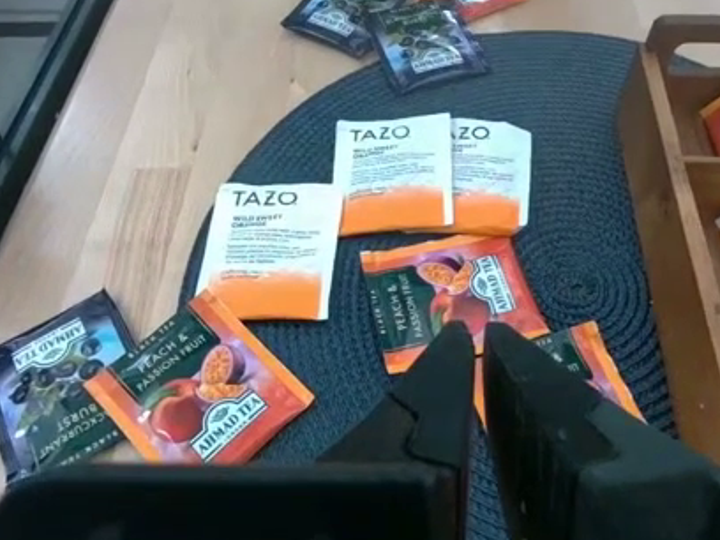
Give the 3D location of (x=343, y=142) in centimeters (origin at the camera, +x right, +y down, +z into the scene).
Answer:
(-0.9, -7.3, 32.9)

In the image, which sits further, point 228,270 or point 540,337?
point 228,270

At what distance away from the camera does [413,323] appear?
0.26m

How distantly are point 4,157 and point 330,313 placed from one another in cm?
21.8

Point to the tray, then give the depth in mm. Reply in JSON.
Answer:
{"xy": [692, 246], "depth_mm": 222}

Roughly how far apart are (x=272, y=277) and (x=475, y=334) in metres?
0.10

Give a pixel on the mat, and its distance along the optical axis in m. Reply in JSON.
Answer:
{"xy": [604, 281], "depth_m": 0.268}

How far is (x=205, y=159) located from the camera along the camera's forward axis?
0.34 m

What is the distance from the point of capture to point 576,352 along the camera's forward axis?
0.810 ft

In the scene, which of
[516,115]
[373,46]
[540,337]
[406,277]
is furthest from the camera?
[373,46]

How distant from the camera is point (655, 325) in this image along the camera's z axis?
0.836 feet

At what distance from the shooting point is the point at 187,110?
36.2cm

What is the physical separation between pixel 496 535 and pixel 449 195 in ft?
0.53

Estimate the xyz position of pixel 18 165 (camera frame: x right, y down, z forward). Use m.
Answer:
(-0.192, -0.060, 0.346)

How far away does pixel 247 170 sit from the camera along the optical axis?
327 mm

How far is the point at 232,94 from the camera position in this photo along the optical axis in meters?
0.36

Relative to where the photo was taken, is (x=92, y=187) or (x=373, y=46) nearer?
(x=92, y=187)

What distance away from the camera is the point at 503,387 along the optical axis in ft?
0.29

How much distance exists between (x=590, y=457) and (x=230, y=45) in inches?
15.32
